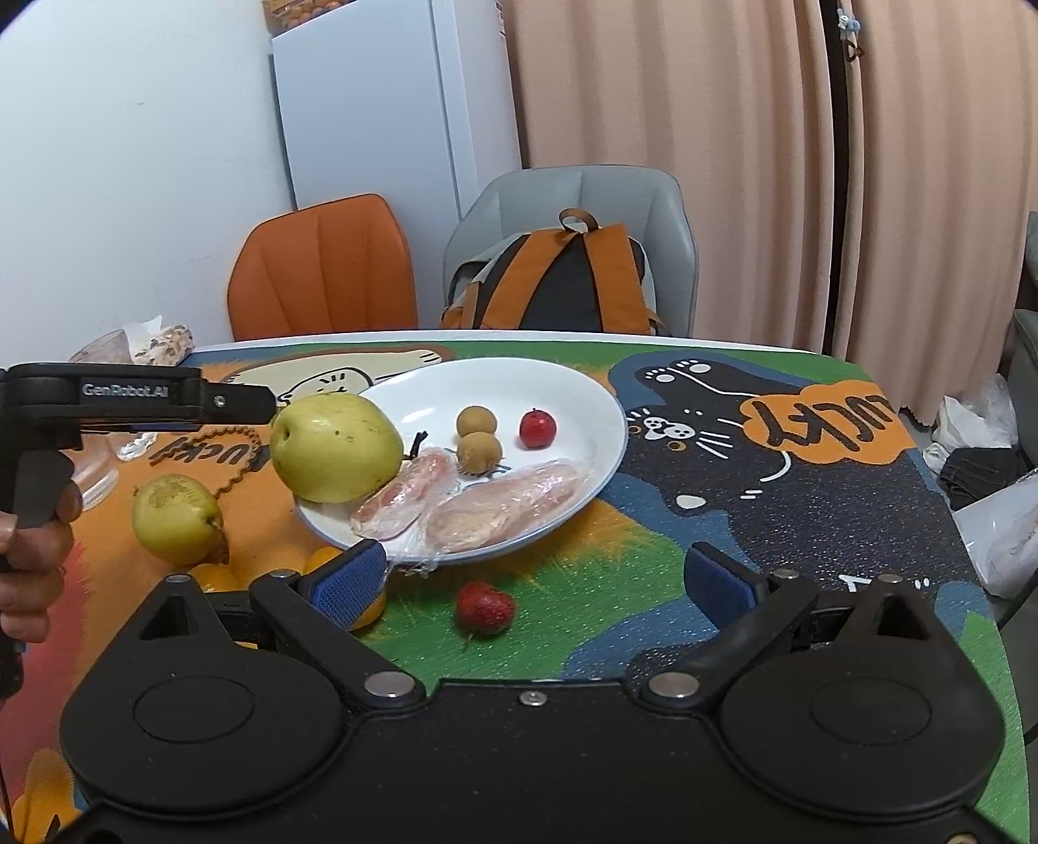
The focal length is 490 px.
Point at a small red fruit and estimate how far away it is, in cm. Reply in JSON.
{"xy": [484, 611], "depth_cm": 20.3}
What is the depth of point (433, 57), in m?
0.855
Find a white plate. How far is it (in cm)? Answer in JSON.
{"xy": [420, 400], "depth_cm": 36.1}
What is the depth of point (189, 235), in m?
0.840
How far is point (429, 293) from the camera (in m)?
1.168
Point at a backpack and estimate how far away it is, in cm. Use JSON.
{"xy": [545, 280], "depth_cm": 74.4}
